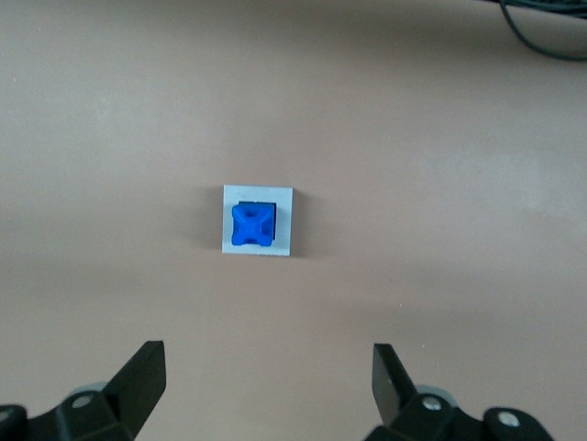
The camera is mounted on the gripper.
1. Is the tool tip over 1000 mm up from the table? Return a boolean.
False.
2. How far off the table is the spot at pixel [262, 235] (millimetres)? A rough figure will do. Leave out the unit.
141
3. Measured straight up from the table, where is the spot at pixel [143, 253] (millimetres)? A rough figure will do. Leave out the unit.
0
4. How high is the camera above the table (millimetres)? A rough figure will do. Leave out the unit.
545
